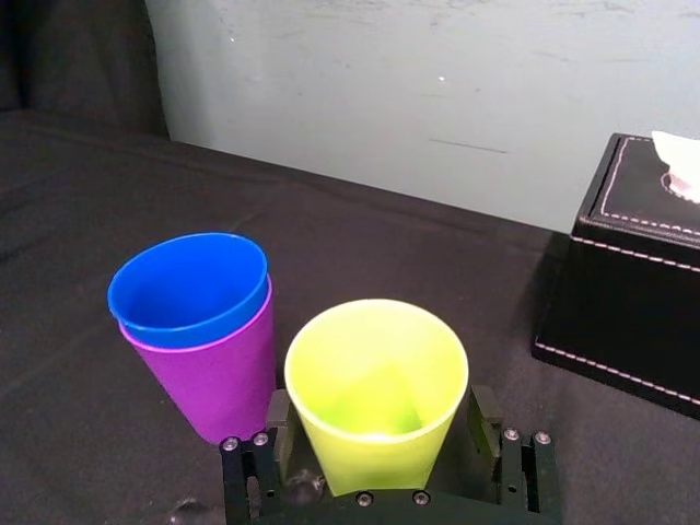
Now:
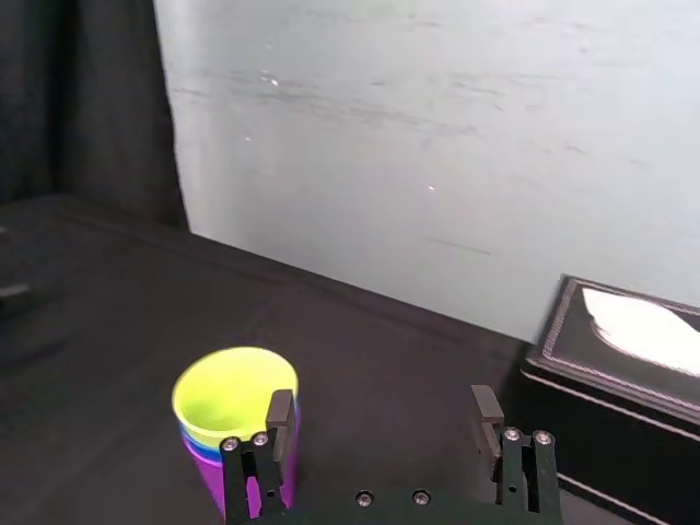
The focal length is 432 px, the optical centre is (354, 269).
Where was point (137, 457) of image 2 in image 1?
[96, 365]
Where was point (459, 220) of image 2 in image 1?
[475, 115]
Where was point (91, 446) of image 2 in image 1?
[43, 355]
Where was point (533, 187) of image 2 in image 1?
[563, 65]
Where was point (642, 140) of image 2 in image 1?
out of view
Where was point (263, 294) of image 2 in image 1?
[249, 195]
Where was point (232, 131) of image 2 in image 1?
[214, 32]
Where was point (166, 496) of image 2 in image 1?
[128, 405]
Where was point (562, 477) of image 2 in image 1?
[613, 371]
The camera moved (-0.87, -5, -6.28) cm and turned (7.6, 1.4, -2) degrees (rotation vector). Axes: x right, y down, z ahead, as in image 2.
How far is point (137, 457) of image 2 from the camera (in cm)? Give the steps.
In image 1: (96, 365)
Lens distortion: small
Without the rotation = (96, 365) rotated by (-7.6, -1.4, 2) degrees = (67, 419)
Parallax in x = 67 - 137 = -70 px
Pixels from centre = 67 - 354 = -287 px
Depth = (focal length * move right - pixels from centre * move ahead) / parallax = (432 * (-0.87) - (-287) * (-6.28)) / (-70) = (-375.84 - 1802.36) / (-70) = -2178.2 / (-70) = 31.1 cm
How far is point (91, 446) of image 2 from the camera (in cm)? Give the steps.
In image 1: (43, 355)
Lens distortion: small
Without the rotation = (43, 355) rotated by (-7.6, -1.4, 2) degrees = (11, 407)
Parallax in x = 11 - 91 = -80 px
Pixels from centre = 11 - 354 = -343 px
Depth = (focal length * move right - pixels from centre * move ahead) / parallax = (432 * (-0.87) - (-343) * (-6.28)) / (-80) = (-375.84 - 2154.04) / (-80) = -2529.88 / (-80) = 31.6 cm
